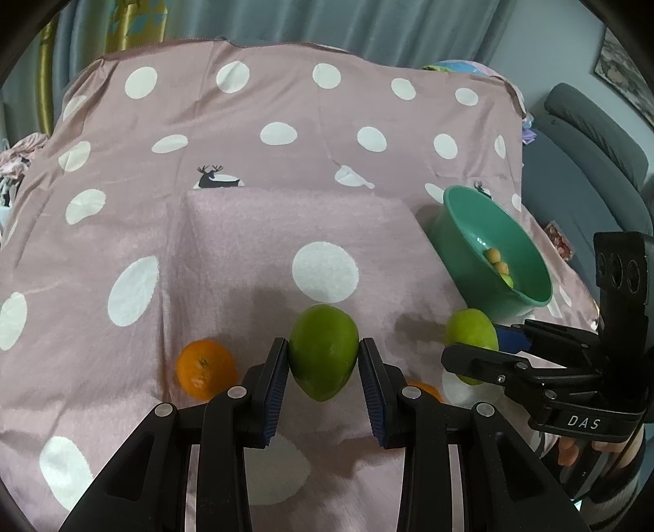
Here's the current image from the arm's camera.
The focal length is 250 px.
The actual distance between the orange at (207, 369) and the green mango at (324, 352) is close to 8.9 centimeters.
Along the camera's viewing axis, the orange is 14.3 centimeters out.
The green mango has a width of 3.3 centimeters.
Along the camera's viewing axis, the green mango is 10.5 centimeters out.
